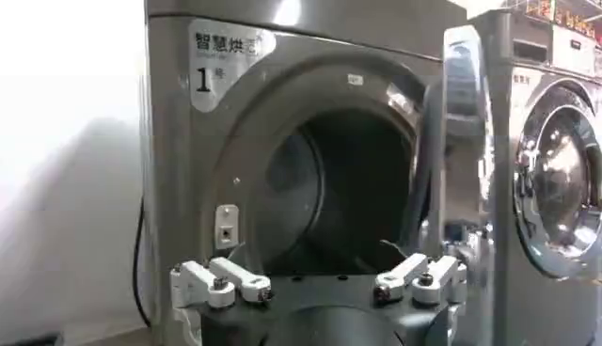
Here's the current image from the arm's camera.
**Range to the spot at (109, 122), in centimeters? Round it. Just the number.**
95

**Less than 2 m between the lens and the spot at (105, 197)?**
yes

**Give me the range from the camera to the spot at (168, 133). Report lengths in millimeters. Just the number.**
413

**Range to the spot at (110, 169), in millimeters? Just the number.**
967

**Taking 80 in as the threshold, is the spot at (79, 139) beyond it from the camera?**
no

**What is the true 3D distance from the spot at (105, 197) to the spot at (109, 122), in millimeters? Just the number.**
235

